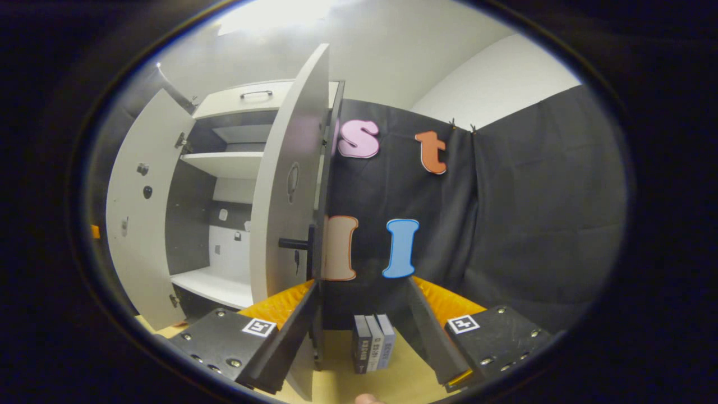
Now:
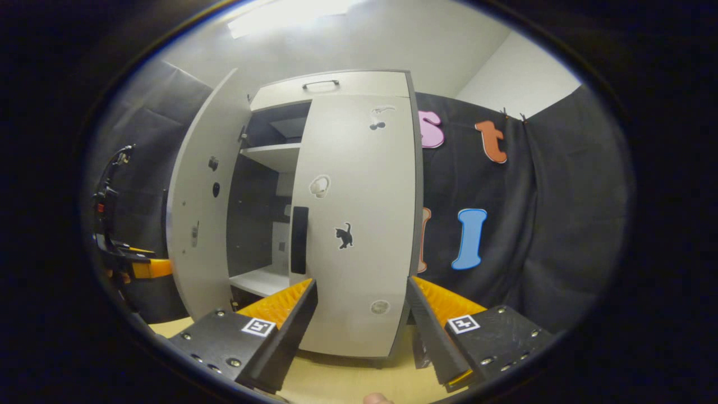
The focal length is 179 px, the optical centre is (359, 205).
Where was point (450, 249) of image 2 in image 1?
[379, 258]
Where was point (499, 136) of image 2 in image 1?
[441, 146]
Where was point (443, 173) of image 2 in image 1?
[373, 183]
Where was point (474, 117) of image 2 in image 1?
[417, 127]
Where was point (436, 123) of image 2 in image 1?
[374, 133]
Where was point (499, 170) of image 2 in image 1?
[436, 181]
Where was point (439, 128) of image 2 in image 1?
[375, 138]
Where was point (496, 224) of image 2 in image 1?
[430, 234]
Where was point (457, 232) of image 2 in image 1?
[386, 241]
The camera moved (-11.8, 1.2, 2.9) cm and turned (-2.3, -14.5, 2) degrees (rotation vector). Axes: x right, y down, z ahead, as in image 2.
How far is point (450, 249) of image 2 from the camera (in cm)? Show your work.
Same point in image 1: (379, 258)
Lens distortion: too large to triangulate
Depth by eye ≈ 73.0 cm
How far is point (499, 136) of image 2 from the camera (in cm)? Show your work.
Same point in image 1: (441, 146)
Lens distortion: too large to triangulate
Depth by eye ≈ 65.9 cm
